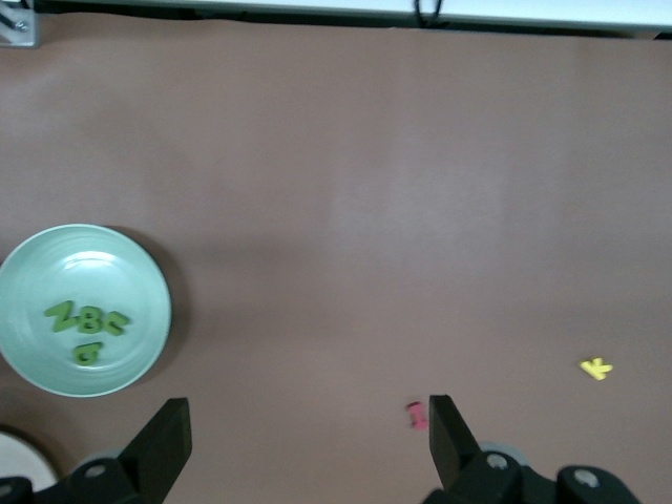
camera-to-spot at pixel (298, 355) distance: 497 mm
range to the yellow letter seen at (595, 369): 505 mm
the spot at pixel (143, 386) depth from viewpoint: 492 mm
